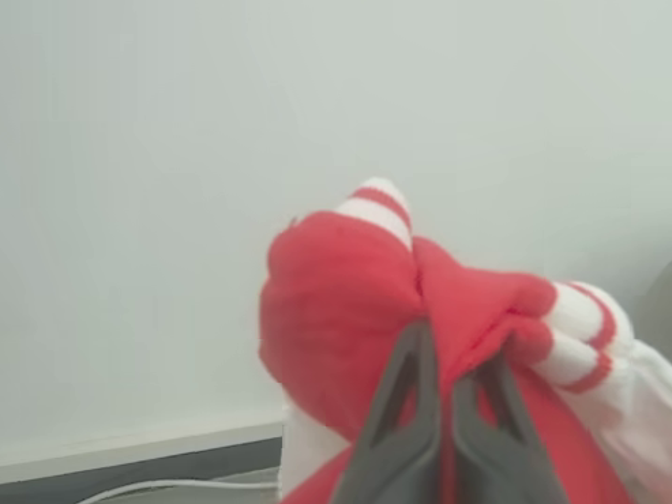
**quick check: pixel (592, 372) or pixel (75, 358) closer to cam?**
Looks like pixel (592, 372).

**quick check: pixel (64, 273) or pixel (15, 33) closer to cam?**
Looks like pixel (15, 33).

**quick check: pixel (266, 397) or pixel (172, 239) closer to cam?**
Looks like pixel (172, 239).

